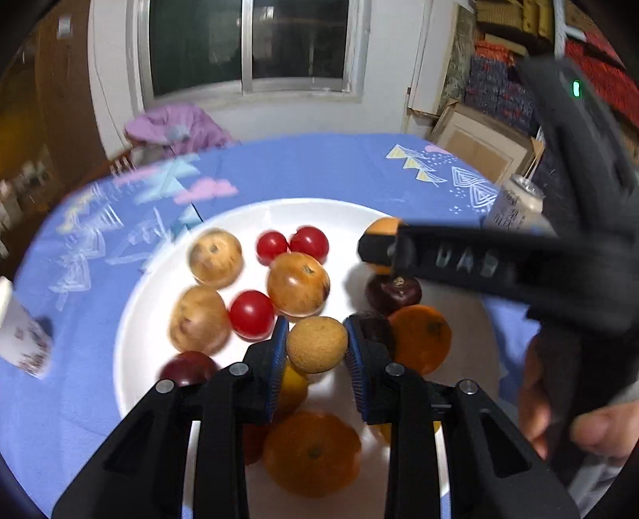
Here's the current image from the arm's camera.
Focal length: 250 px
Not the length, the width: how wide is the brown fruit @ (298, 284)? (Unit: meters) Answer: About 0.041 meters.
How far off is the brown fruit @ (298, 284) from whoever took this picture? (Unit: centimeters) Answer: 15.2 centimeters, roughly.
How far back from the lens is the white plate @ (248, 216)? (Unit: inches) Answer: Somewhere near 8.3 inches.
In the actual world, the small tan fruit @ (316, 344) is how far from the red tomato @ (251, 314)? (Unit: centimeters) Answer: I get 6.0 centimeters.
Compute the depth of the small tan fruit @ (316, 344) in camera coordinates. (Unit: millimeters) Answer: Its depth is about 100 millimeters.
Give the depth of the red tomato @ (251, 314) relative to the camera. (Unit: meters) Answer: I'd say 0.144 meters.
